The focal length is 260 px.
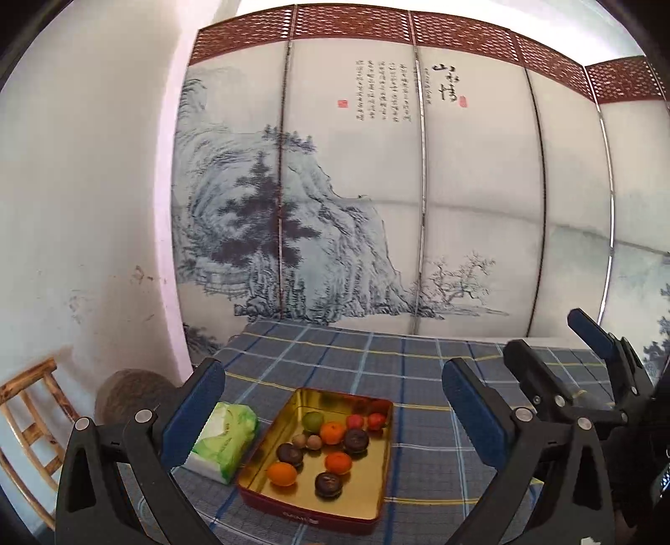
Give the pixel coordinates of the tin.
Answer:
(379, 494)

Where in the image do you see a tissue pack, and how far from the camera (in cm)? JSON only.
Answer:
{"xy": [226, 440], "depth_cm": 28.6}

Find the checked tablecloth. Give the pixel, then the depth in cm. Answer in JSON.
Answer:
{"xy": [418, 369], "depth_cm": 58.5}

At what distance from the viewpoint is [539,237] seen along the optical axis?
0.724m

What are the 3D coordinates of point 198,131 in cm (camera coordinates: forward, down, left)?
(78.3, -60.8, 53.4)

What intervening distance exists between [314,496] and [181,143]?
1.171 metres

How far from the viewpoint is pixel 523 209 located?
72.0cm

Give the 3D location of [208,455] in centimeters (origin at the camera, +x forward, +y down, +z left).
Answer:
(25.5, 22.3, 16.4)

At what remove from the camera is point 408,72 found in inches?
26.56

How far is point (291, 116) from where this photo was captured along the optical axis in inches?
29.80

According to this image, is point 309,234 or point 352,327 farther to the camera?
point 352,327

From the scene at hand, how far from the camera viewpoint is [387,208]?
0.820m

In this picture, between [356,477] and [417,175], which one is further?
[417,175]

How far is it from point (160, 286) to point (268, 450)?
948 millimetres

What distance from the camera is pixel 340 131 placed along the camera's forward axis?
2.503 ft

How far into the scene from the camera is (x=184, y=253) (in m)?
0.920

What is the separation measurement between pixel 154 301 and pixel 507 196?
1.460 m

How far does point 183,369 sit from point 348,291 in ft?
2.944

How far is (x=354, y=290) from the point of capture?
90.0 cm
